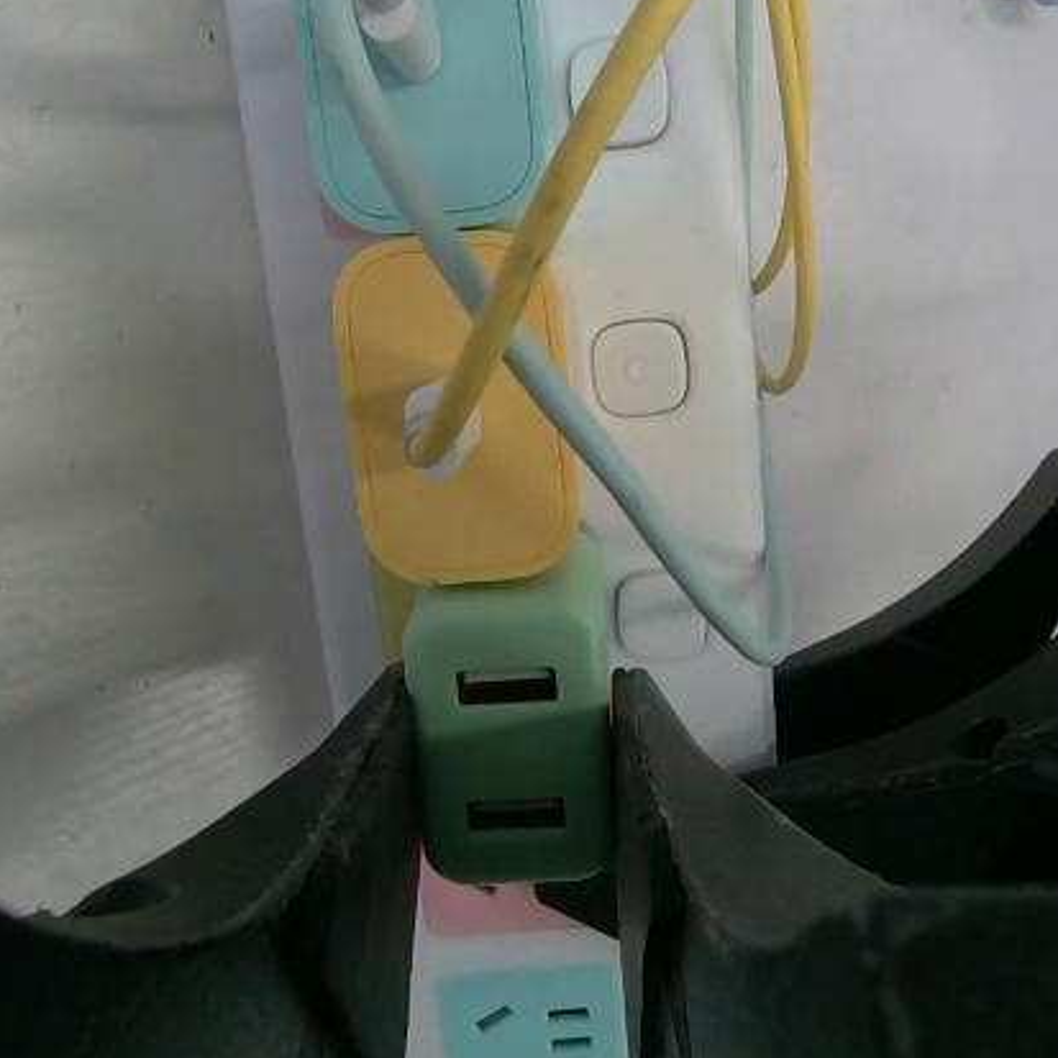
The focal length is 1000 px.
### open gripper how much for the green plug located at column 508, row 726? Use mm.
25

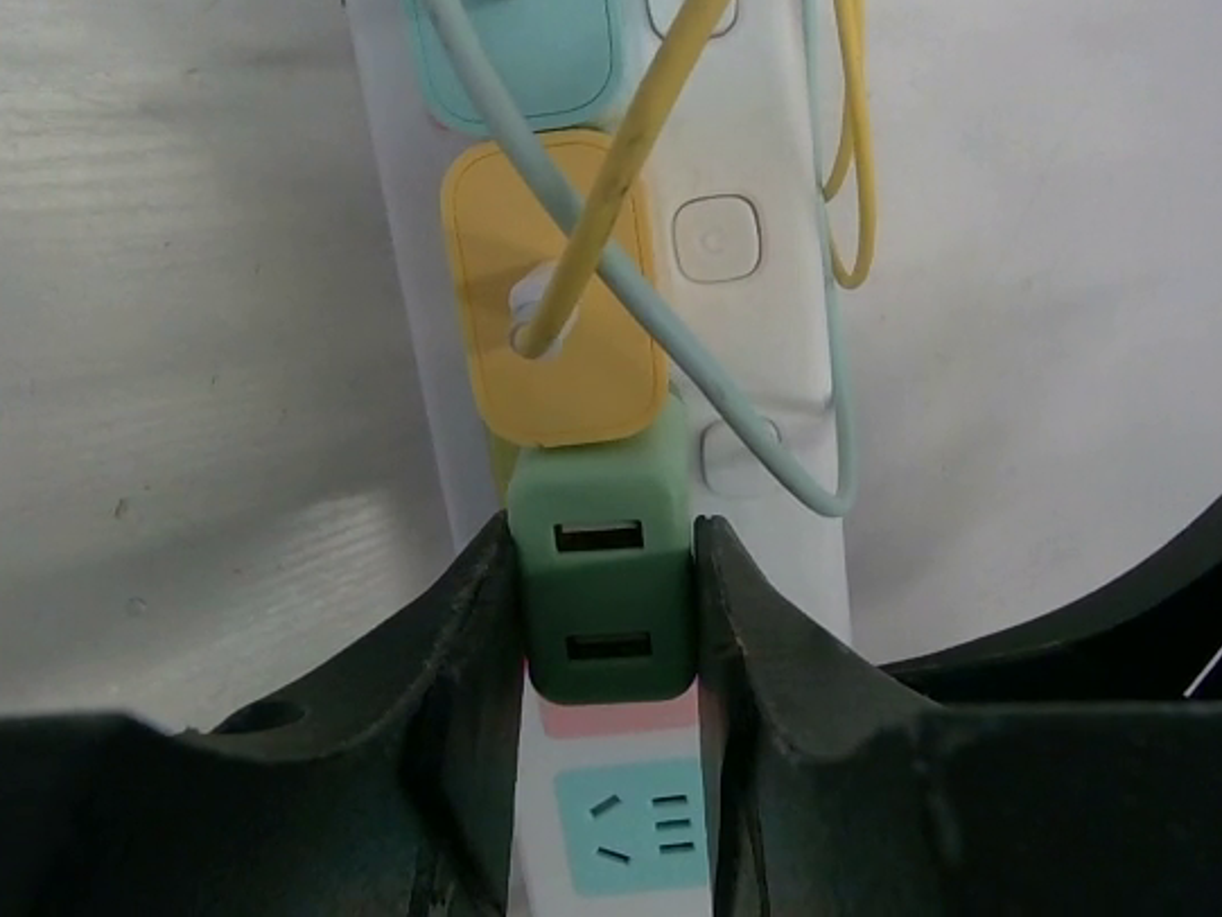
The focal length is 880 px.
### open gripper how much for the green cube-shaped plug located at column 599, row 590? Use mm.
25

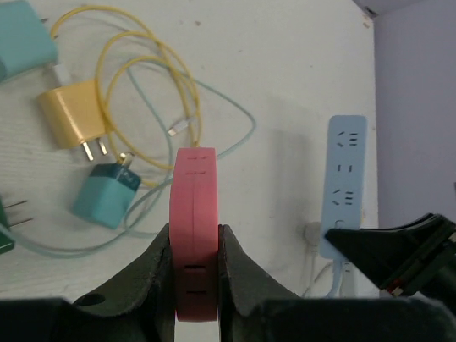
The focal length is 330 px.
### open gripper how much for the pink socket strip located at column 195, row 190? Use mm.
17

